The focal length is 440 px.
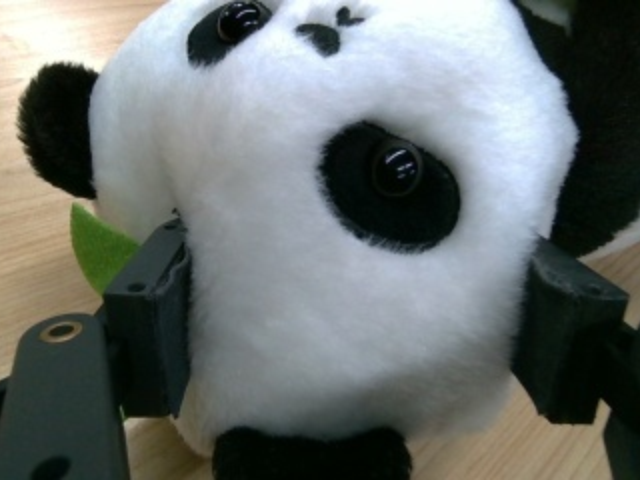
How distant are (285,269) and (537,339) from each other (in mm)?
45

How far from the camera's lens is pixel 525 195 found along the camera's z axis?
0.256 ft

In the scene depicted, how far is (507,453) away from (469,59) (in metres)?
0.129

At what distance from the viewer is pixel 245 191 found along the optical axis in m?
0.084

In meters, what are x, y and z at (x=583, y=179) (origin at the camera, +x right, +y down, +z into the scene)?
(0.055, -0.013, 0.095)

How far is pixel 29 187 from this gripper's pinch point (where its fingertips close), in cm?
12.9

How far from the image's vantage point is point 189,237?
83 mm

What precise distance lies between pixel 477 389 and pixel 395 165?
1.76 inches

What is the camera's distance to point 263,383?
7.6cm

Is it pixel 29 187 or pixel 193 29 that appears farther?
pixel 29 187

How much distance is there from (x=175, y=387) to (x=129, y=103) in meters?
0.063

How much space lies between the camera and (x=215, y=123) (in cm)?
8.7

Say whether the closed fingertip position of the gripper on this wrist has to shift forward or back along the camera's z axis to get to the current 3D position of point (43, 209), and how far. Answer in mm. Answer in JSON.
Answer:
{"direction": "forward", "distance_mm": 43}

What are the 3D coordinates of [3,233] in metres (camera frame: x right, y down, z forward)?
(-0.113, -0.003, 0.147)

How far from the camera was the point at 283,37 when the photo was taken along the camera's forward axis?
85 millimetres

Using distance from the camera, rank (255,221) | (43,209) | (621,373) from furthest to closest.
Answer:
1. (43,209)
2. (255,221)
3. (621,373)

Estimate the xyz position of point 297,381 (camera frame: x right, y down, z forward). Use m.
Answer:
(-0.004, 0.024, 0.074)

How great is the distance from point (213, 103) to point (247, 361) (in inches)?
2.02

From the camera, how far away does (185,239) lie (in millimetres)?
84

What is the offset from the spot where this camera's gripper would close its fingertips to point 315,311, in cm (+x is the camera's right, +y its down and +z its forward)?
(-0.4, 0.6, -3.2)

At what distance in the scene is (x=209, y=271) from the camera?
0.262 ft

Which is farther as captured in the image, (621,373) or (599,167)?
(599,167)

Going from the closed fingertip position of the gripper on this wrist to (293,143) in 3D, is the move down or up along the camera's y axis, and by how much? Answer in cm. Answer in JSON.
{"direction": "up", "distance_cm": 2.6}

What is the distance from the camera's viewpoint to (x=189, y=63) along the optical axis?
0.275ft

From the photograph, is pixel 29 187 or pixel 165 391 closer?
pixel 165 391

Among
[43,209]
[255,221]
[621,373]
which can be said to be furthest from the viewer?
[43,209]
